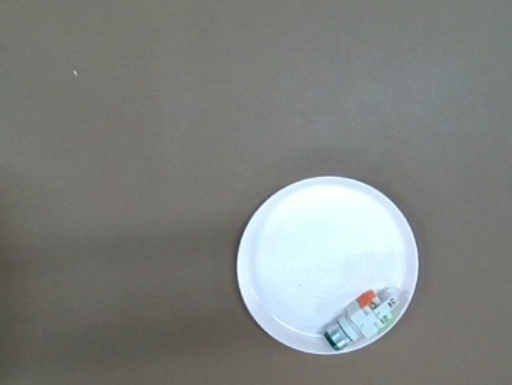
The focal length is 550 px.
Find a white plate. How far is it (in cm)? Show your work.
Pixel: (326, 241)
Edges: (238, 266), (417, 266)
Span in pixels = 417 - 238 = 179 px
True span ≈ 18.4 cm
Distance from the camera = focal length × true span / span in pixels = 550 × 18.4 / 179 = 56.5 cm
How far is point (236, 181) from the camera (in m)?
0.56
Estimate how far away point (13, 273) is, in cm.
58.4
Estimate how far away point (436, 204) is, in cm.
56.2
